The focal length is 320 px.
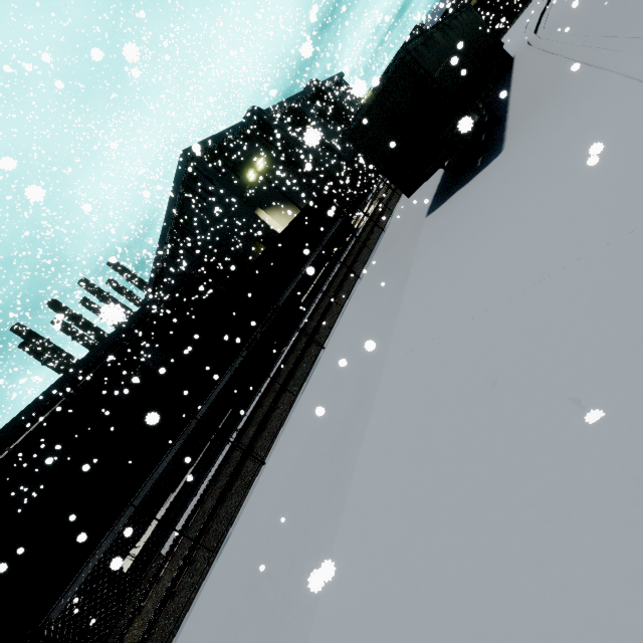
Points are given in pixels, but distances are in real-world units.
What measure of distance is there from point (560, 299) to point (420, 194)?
562 inches

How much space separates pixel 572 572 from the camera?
2.03m

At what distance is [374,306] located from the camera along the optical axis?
382 inches

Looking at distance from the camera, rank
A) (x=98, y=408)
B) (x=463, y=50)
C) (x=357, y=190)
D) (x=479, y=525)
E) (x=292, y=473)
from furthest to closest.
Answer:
(x=357, y=190), (x=98, y=408), (x=463, y=50), (x=292, y=473), (x=479, y=525)

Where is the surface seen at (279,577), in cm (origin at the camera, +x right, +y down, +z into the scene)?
(-66, 403, 506)

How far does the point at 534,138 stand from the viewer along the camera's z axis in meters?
7.39

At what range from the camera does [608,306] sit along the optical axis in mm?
3037

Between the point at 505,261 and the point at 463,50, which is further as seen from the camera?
the point at 463,50

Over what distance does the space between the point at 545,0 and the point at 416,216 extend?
23936mm

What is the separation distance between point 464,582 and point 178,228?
40.0 metres

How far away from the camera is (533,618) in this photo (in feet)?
6.66

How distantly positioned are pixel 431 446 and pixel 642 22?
11.0m

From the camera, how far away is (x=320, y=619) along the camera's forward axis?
3391mm

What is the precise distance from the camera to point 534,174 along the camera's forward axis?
6.17 m

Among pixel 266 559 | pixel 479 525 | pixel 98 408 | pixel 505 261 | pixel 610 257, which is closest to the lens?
pixel 479 525

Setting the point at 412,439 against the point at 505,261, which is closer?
the point at 412,439

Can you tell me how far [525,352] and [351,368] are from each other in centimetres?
489

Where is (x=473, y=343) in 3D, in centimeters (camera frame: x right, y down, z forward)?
(205, 29, 433)

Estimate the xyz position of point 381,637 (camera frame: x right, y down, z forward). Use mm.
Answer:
(512, 2705, 2752)

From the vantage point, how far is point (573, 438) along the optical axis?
2531mm

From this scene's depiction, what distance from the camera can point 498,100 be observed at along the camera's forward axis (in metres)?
13.4

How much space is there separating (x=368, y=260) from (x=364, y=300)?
15.0 ft

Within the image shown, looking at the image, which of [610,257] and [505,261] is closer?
[610,257]
